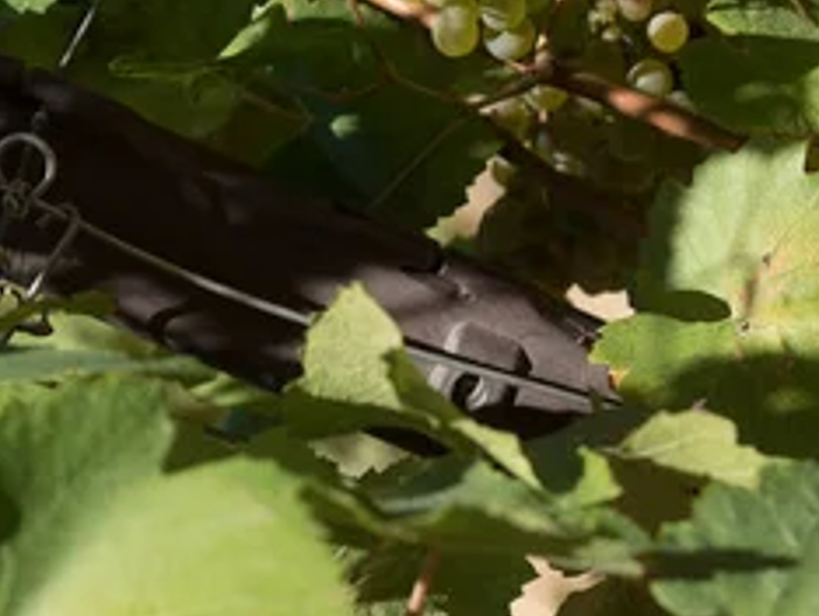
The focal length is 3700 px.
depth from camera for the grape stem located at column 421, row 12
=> 42.6 in
